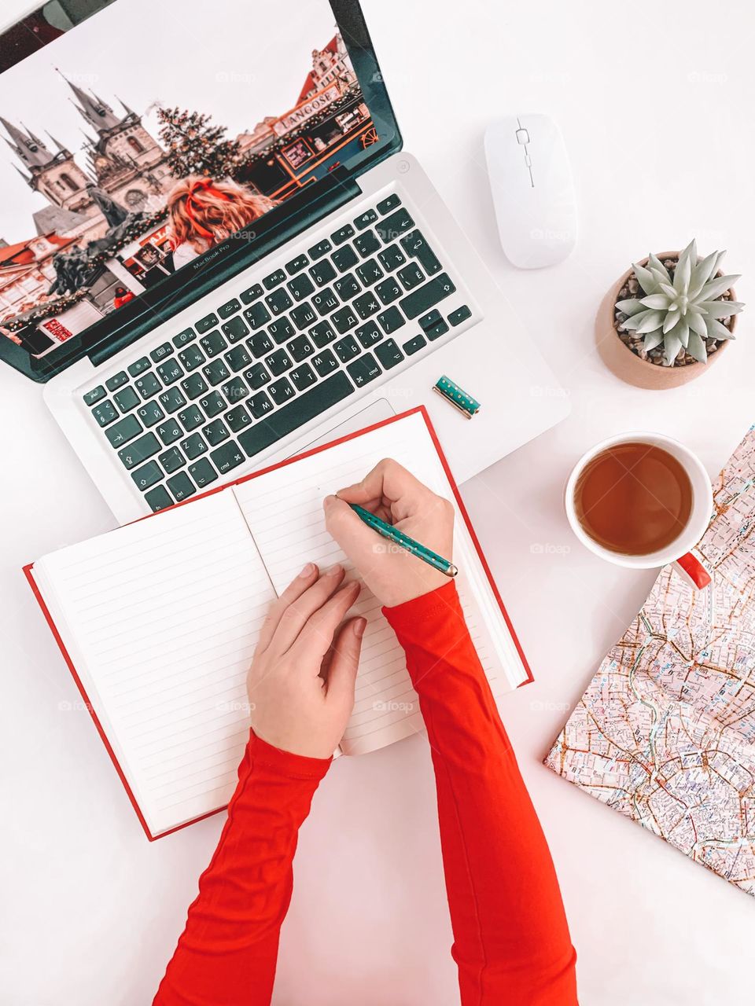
(1) Let me check the distance from the red notebook cover near [229, 486] to the terracotta pot near [631, 359]. Measure in mm. Number only.
Solution: 293
(2) What's the z-distance of the point at [160, 365] from the camera? Measure in mm. Number only.
Solution: 535
(3) From this vantage point, how far off is the red notebook cover? Measure in mm. Number only.
Solution: 517
(4) If I drew a straight line from the point at [467, 391] to the open notebook near [215, 606], how long would it be? Measure in mm. Number only.
Solution: 236
